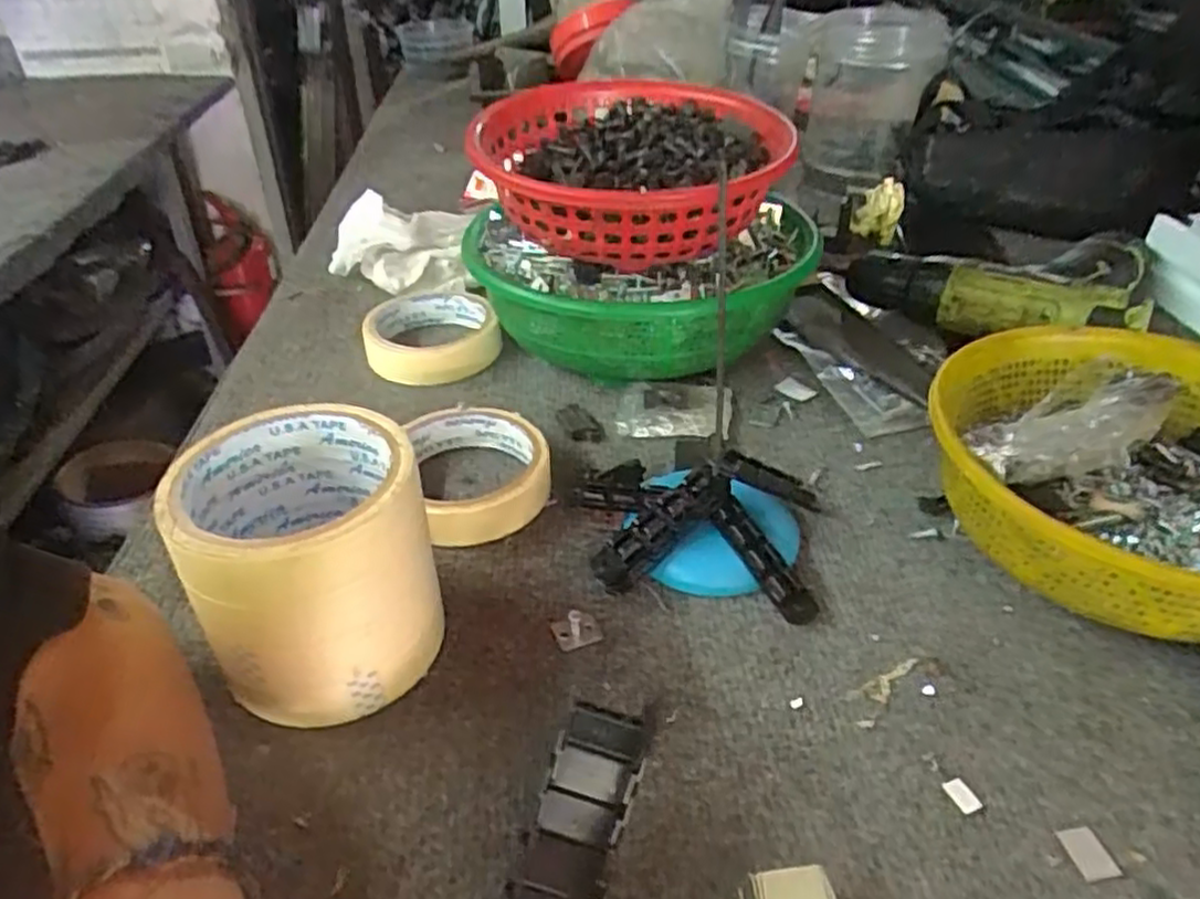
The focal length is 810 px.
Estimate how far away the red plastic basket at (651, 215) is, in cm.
50.2
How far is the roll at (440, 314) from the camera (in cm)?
56.3
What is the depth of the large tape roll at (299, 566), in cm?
32.6
